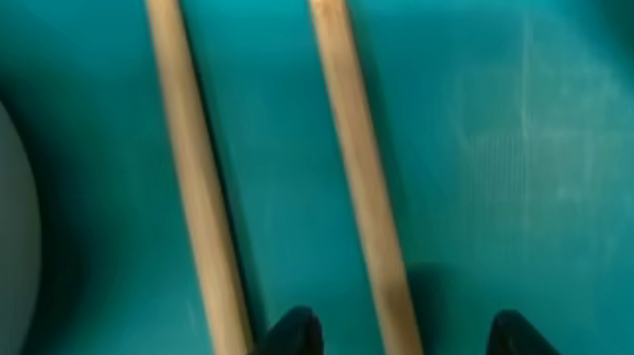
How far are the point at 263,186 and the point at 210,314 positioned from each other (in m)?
0.026

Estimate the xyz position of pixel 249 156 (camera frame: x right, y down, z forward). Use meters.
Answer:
(-0.013, -0.004, 0.131)

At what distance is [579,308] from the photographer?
0.407 feet

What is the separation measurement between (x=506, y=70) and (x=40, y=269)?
10.0cm

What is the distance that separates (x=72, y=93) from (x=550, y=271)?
102 millimetres

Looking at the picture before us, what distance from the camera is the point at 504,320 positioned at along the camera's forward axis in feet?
0.291

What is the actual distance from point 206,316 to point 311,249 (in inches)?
0.97

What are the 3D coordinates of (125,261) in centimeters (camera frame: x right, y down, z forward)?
(-3.7, 1.6, 13.6)

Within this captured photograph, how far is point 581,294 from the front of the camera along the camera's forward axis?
12.4cm

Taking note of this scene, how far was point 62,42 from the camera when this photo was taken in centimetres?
13.4

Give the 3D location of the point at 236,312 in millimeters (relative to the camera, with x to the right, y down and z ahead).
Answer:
(-15, 26, 130)

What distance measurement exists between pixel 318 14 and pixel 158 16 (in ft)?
0.103

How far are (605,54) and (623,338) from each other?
5.6cm

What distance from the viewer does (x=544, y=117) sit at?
0.122m

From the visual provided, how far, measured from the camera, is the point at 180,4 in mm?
131

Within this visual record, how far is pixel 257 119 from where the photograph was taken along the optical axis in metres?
0.130

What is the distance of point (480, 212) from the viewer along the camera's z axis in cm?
12.5

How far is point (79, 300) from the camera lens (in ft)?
0.451
